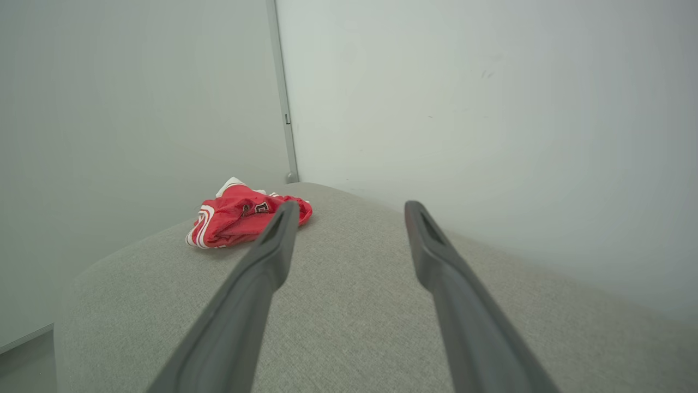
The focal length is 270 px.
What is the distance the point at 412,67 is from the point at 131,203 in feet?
2.59

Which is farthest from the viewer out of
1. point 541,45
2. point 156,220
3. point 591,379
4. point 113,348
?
point 156,220

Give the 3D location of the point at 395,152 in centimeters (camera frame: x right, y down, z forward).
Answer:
(12.6, -10.9, 69.9)

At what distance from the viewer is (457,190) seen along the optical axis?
60.9 centimetres

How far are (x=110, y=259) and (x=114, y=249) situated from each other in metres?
0.33

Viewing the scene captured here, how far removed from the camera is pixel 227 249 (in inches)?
16.45

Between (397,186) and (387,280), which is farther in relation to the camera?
(397,186)

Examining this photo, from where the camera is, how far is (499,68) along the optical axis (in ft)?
1.58

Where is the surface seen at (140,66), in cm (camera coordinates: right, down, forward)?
(-50.5, -31.1, 62.6)

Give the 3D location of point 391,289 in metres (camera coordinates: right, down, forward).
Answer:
(0.055, 0.120, 0.331)

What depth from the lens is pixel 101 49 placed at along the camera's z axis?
0.57 m

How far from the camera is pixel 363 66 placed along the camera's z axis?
0.69 meters

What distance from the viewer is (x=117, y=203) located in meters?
0.67

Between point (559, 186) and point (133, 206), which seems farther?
point (133, 206)

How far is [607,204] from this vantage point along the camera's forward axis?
1.405 ft

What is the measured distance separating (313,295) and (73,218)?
67.8 cm

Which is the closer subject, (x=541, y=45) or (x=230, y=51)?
(x=541, y=45)

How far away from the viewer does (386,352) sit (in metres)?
0.26

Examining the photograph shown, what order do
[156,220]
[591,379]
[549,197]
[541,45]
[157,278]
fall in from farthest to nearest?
[156,220]
[549,197]
[541,45]
[157,278]
[591,379]

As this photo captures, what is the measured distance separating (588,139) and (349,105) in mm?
541

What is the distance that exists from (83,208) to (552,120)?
40.30 inches

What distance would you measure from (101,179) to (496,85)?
35.91 inches

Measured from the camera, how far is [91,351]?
0.28 meters
